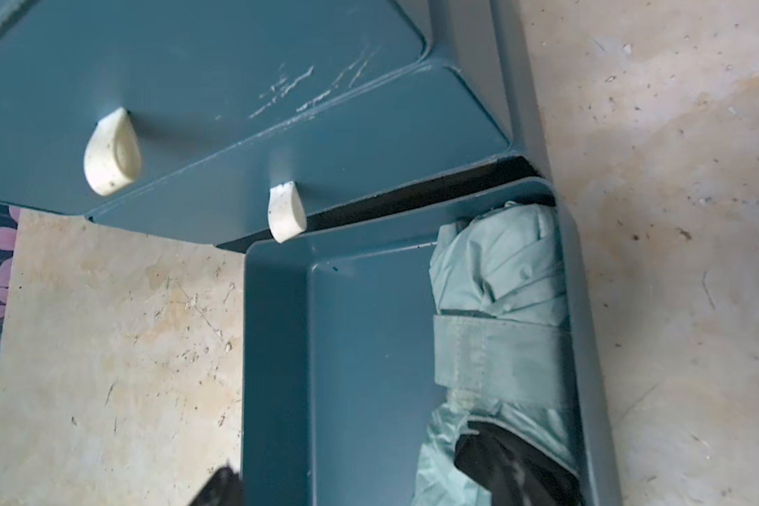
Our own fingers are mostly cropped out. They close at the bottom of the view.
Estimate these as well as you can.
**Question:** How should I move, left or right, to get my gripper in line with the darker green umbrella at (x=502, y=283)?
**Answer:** Easy: right.

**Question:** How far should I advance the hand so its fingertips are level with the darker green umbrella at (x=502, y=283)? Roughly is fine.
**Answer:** 104 millimetres.

